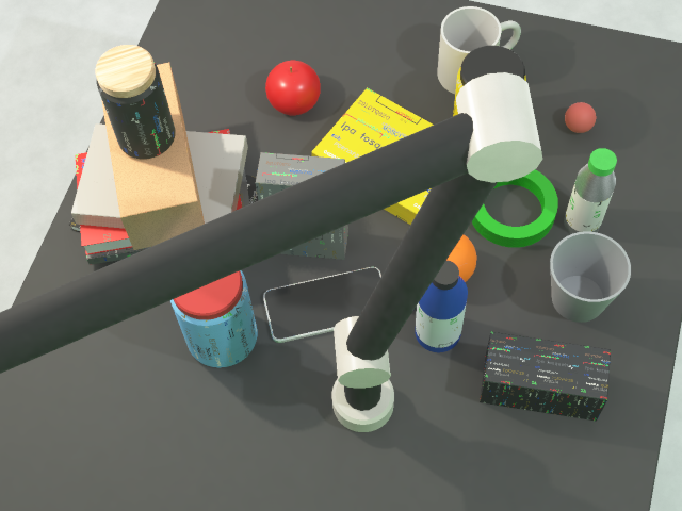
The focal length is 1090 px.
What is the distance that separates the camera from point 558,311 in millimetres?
1311

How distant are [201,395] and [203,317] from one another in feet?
0.477

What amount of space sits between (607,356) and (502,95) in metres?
0.532

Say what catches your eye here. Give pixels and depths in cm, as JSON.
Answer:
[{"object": "ball", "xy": [580, 117], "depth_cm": 140.7}, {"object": "bottle", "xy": [442, 311], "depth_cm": 119.9}, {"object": "mug", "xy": [468, 36], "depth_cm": 147.8}, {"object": "phone", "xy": [318, 303], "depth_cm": 132.2}]

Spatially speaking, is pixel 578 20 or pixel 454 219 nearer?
pixel 454 219

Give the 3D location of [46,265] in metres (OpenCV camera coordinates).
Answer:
(-0.373, 0.013, 1.367)

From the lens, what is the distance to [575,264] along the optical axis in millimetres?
1317

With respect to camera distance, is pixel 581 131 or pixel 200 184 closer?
pixel 200 184

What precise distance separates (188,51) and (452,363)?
589mm

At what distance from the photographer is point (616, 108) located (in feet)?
4.777

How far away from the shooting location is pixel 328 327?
1.307 meters

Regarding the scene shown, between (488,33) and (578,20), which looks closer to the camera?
(488,33)

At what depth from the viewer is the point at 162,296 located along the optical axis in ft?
2.572

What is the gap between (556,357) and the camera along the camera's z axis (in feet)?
3.992

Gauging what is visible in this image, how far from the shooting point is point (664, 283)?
1.331 m

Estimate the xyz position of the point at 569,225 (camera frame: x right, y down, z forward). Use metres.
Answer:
(0.284, -0.038, 1.356)

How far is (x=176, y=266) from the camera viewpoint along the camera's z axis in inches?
30.53

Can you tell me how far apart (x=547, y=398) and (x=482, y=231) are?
0.244m
